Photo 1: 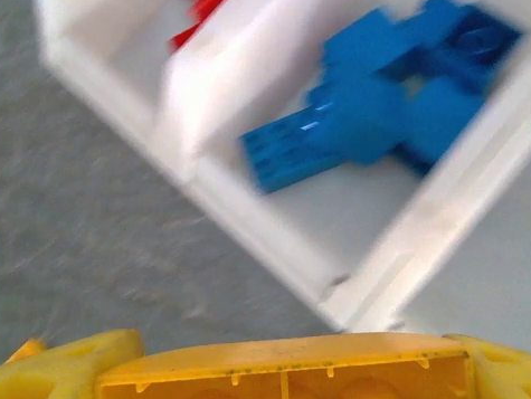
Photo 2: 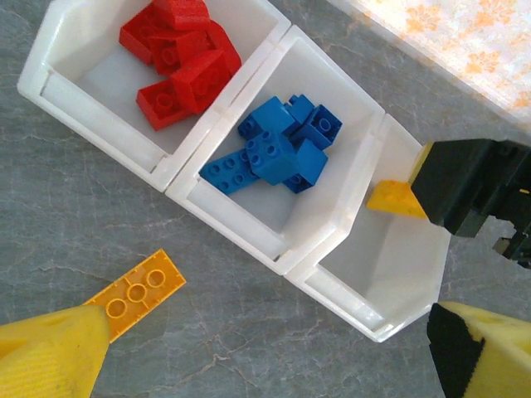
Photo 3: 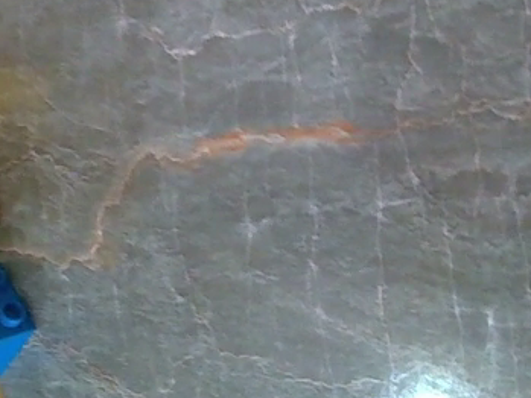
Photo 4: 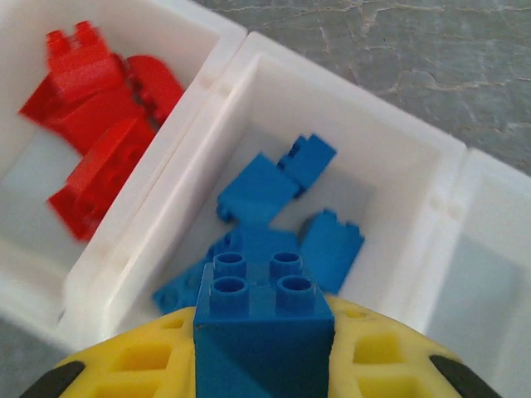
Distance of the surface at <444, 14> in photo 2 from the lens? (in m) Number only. 0.471
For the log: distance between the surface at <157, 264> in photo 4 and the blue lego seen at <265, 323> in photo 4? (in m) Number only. 0.121
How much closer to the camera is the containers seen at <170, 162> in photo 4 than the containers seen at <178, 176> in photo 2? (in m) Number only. 0.099
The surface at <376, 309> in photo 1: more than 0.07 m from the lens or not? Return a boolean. true
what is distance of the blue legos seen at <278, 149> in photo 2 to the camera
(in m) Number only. 0.273
